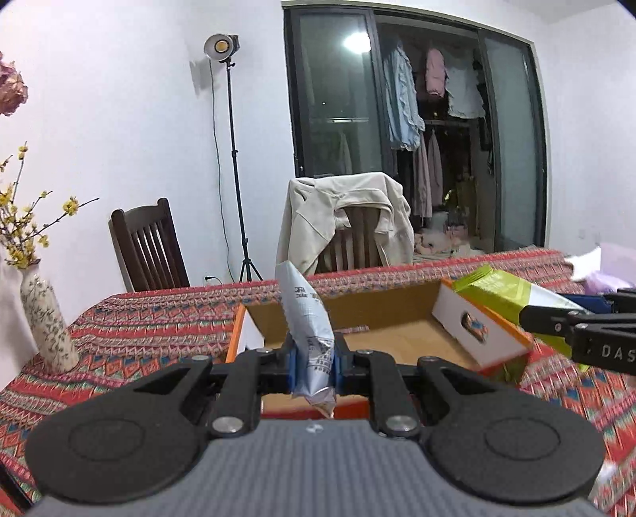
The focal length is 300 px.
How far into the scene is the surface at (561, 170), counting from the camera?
That's 193 centimetres.
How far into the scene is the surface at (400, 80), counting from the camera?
That's 226 centimetres.
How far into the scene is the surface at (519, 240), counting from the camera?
That's 235 centimetres.
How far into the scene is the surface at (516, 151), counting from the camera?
That's 207 centimetres.
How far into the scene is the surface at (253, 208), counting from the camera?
That's 186 centimetres.
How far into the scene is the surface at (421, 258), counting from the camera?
That's 307 centimetres.
